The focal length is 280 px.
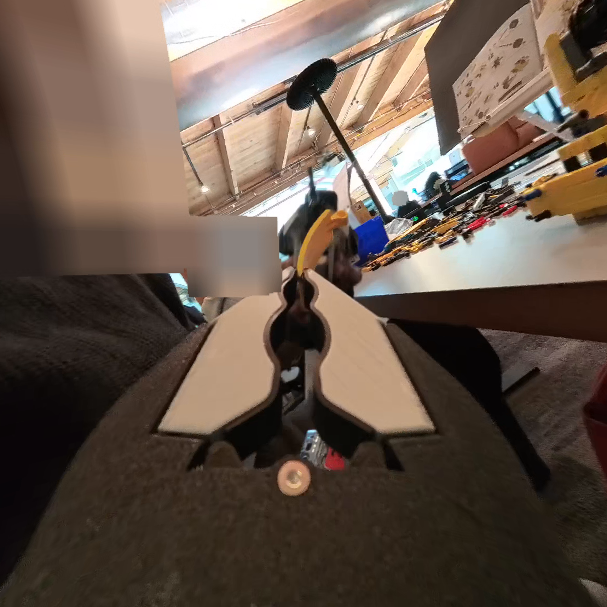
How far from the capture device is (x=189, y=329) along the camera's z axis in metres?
0.37

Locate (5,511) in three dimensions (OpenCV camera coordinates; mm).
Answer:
(-130, 91, 125)

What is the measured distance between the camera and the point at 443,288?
0.22 m

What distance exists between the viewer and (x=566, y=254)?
6.13 inches

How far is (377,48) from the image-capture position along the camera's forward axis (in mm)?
3987

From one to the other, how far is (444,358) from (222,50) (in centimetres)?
299.0

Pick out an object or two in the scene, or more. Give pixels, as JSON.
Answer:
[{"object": "worktop", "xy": [494, 264]}, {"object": "yellow brick-built model", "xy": [586, 165]}]

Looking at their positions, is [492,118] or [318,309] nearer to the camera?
[318,309]

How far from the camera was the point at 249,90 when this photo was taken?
2547mm

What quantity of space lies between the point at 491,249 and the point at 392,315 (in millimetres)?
115

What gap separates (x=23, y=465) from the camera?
0.13m

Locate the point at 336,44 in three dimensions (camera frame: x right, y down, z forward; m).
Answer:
(0.310, -2.452, 2.663)

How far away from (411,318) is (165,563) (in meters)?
0.27

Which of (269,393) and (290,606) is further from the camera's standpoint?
(269,393)

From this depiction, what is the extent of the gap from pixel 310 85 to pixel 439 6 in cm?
421.6

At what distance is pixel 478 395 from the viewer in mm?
421

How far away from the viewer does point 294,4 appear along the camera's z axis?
7.724 feet

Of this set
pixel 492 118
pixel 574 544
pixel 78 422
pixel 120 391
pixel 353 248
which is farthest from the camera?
pixel 574 544
